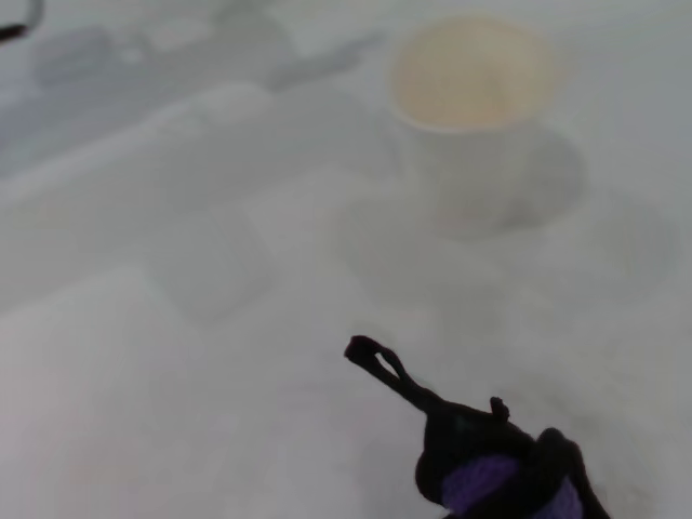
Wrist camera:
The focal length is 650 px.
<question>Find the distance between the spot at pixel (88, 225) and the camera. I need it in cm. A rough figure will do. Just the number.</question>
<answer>37</answer>
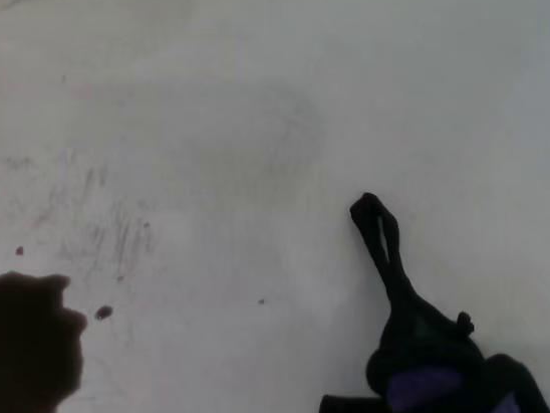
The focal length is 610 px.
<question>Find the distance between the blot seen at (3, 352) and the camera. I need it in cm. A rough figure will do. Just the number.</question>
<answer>22</answer>
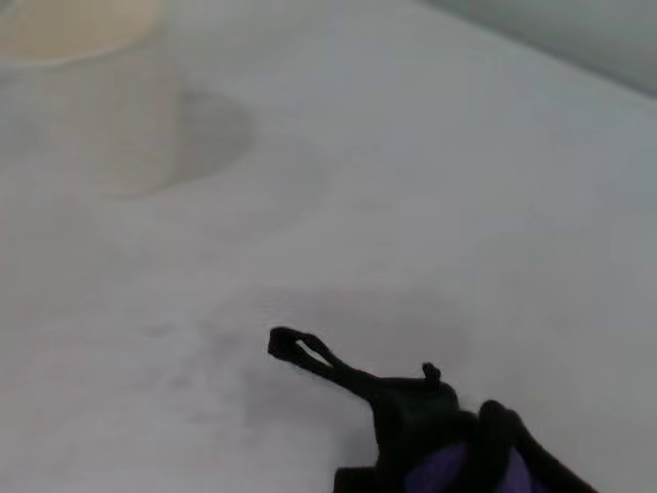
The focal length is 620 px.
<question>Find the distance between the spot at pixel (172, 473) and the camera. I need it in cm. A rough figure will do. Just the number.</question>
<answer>23</answer>
